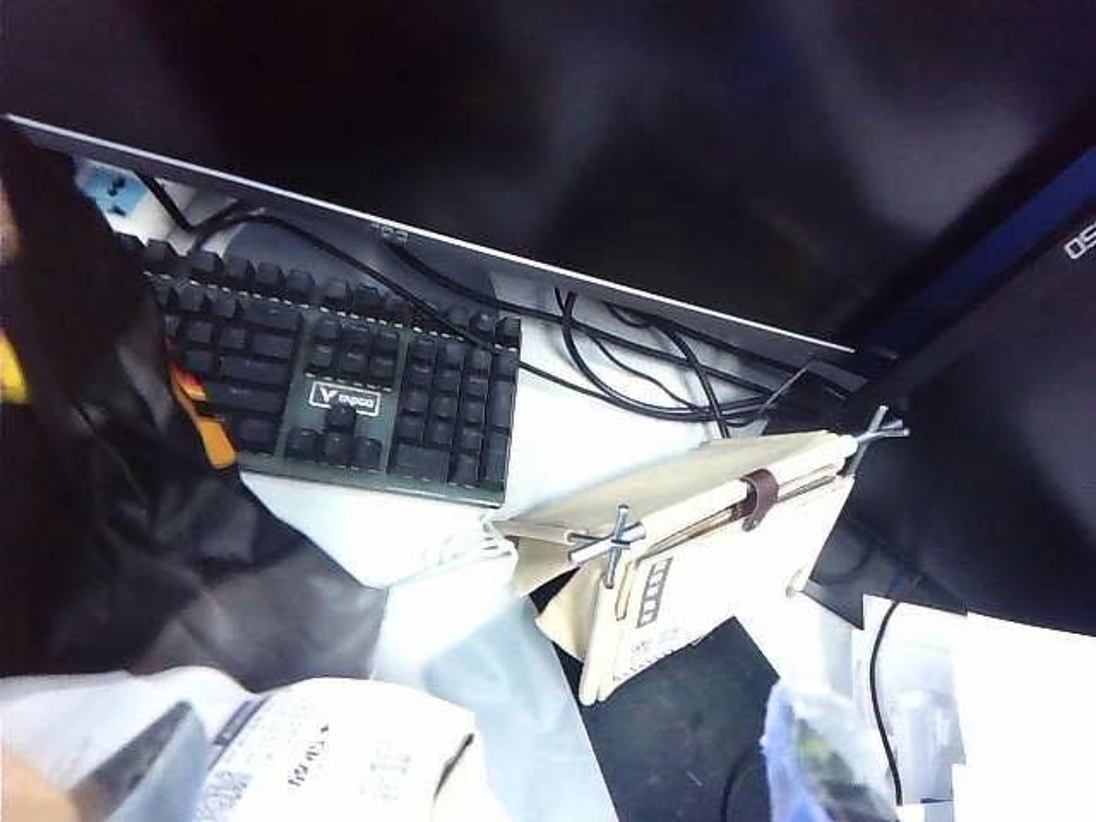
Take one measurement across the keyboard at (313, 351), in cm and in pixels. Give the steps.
Real span ≈ 13.4 cm
Edge pixels: (290, 476), (327, 281)
Apparent span = sqrt((327 - 290)^2 + (476 - 281)^2) = 198 px
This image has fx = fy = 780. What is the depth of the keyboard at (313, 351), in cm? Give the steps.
Depth = focal length * real span / apparent span = 780 * 13.4 / 198 = 52.8 cm
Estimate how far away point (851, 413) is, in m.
0.504
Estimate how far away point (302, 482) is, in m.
0.501
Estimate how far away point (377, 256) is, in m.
0.557
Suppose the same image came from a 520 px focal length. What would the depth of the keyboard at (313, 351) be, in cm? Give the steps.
Depth = focal length * real span / apparent span = 520 * 13.4 / 198 = 35.2 cm
